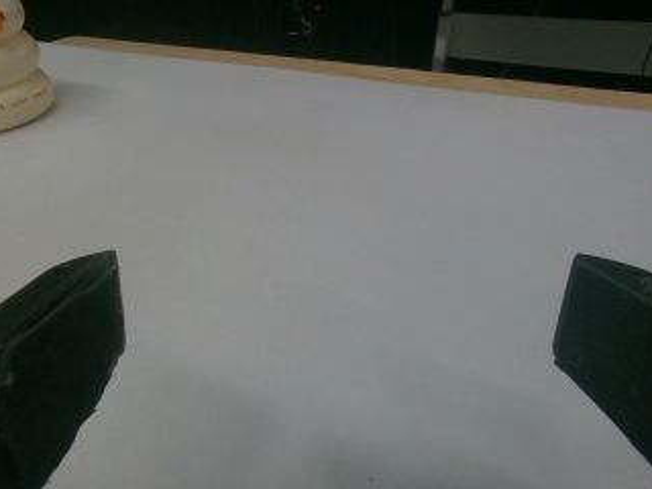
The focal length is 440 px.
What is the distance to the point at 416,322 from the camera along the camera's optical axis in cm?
19.5

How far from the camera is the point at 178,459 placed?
0.484 ft

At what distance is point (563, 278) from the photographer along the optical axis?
0.21 meters

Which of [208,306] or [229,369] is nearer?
[229,369]

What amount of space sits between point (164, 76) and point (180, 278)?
1.024ft

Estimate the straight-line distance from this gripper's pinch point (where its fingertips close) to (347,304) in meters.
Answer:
0.09

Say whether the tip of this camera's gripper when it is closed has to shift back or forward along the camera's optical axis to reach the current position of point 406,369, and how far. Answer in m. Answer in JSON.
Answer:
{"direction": "forward", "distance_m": 0.063}

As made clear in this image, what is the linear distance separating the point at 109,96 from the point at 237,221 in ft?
0.83

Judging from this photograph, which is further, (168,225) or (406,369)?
(168,225)

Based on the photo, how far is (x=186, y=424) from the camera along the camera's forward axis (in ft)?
0.51

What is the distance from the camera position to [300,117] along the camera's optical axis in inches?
14.08

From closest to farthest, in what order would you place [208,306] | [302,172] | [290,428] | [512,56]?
[290,428] < [208,306] < [302,172] < [512,56]

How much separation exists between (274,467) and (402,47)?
6.035 feet

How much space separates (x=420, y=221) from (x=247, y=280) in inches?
4.00

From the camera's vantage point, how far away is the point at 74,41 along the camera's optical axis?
636mm

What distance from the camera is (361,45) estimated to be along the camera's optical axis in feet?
6.02

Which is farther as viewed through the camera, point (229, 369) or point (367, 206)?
point (367, 206)

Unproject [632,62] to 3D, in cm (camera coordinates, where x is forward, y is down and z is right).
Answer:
(142.1, -55.9, 93.5)

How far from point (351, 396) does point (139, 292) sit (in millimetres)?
112

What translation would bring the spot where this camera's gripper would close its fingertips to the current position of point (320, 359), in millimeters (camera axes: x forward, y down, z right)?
(67, 40, -3)

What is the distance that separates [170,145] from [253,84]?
133 mm

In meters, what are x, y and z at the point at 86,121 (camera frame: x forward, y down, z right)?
(0.362, -0.105, -0.204)

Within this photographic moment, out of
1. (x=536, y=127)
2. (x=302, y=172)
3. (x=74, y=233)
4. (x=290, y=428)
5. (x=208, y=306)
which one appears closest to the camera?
(x=290, y=428)

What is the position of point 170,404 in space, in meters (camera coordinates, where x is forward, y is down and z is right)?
(0.163, 0.061, -0.059)

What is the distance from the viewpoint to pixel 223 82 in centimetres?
42.6

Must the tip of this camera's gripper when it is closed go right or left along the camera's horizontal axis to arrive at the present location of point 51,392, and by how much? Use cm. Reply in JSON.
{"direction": "left", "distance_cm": 4.0}

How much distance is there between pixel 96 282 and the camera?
7.2cm
